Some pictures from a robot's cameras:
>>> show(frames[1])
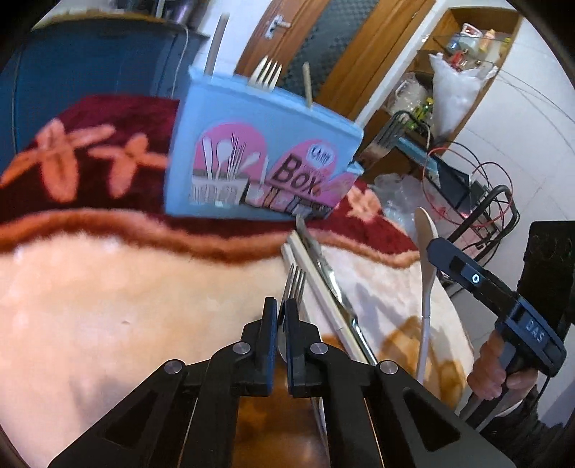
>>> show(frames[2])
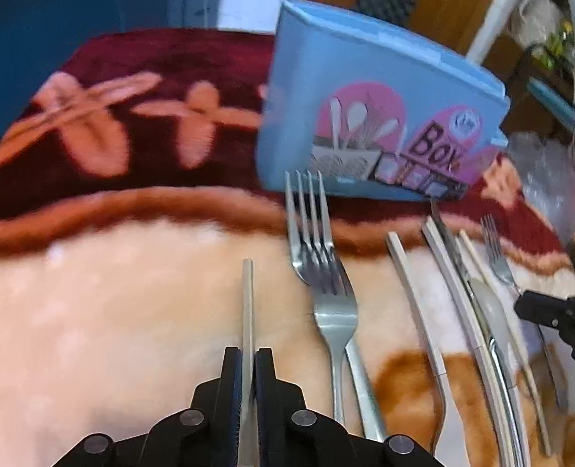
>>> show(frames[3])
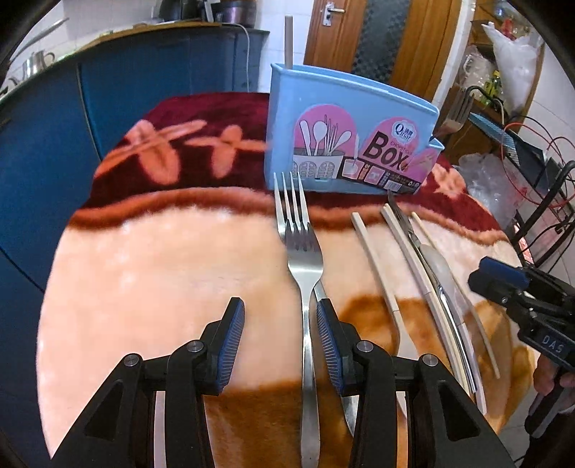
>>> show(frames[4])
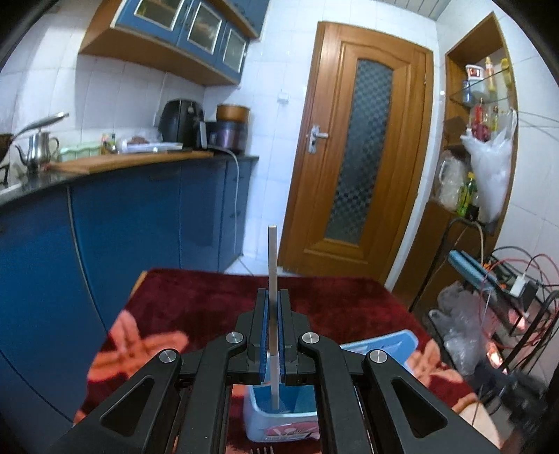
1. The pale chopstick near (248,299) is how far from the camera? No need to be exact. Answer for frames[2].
0.14 m.
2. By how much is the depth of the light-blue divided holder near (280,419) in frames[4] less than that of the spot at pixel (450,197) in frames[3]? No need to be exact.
0.12 m.
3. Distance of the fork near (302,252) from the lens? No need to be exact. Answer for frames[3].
0.15 m.
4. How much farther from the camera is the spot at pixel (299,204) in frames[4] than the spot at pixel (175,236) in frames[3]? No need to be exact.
1.23 m.
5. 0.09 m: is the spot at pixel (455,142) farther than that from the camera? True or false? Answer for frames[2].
True.
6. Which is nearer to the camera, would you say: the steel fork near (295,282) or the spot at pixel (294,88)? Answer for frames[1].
The steel fork near (295,282).
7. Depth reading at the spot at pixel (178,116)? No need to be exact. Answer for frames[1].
0.12 m.
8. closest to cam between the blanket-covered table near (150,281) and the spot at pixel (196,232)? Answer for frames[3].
The blanket-covered table near (150,281).
